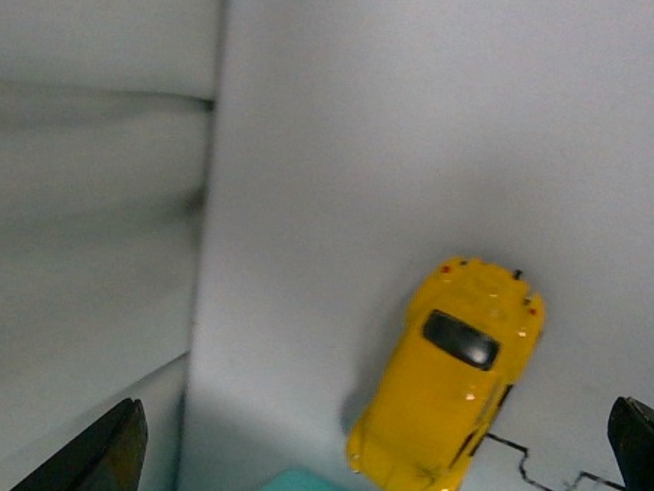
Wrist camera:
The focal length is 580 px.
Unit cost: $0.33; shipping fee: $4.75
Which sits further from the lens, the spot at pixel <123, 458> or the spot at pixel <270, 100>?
the spot at pixel <270, 100>

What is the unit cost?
$0.33

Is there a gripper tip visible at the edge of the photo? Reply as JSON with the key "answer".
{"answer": "yes"}

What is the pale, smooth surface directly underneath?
The pale, smooth surface is under a toy car.

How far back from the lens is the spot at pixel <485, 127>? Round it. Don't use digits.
eight inches

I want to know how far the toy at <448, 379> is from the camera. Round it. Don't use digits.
seven inches

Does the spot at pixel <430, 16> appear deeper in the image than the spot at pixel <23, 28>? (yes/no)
yes

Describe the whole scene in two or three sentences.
A small toy car lies on a pale, smooth surface, with its yellow body and dark rear window facing up. Pale folded material runs along the left side, and a bit of a teal object and some thin black lines show near the bottom. Dark gripper tips poke in at the lower corners.

